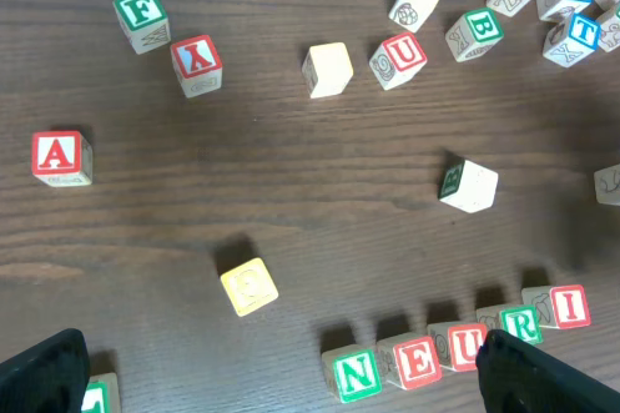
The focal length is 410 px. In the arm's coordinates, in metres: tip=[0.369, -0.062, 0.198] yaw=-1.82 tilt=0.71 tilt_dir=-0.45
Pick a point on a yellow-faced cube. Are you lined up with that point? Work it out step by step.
Yellow-faced cube: at (250, 288)
Spot straight below the gripper: (226, 323)
Error right in the image ≈ 0.013 m
Error up in the image ≈ 0.024 m
Image right, in the arm's axes = (cos(yaw), sin(yaw)) = (cos(-1.82), sin(-1.82)) = (-0.247, -0.969)
Image up, in the arm's axes = (-sin(yaw), cos(yaw)) = (0.969, -0.247)
Move = error right × image right + error up × image up = 0.013 × (-0.247, -0.969) + 0.024 × (0.969, -0.247) = (0.020, -0.019) m
Target = tip + move = (0.369, -0.062) + (0.020, -0.019) = (0.389, -0.081) m
Distance to move = √(0.020² + (-0.019)²) = 0.028 m
Lined up (within 0.02 m)? 0.028 ≥ 0.02, so no
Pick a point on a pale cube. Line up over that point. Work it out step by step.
Pale cube: at (328, 71)
Spot straight below the gripper: (226, 323)
Error right in the image ≈ 0.067 m
Error up in the image ≈ 0.188 m
Image right, in the arm's axes = (cos(yaw), sin(yaw)) = (cos(-1.82), sin(-1.82)) = (-0.247, -0.969)
Image up, in the arm's axes = (-sin(yaw), cos(yaw)) = (0.969, -0.247)
Move = error right × image right + error up × image up = 0.067 × (-0.247, -0.969) + 0.188 × (0.969, -0.247) = (0.166, -0.111) m
Target = tip + move = (0.369, -0.062) + (0.166, -0.111) = (0.535, -0.173) m
Distance to move = √(0.166² + (-0.111)²) = 0.200 m
Lined up before the move (within 0.02 m)? 0.200 ≥ 0.02, so no
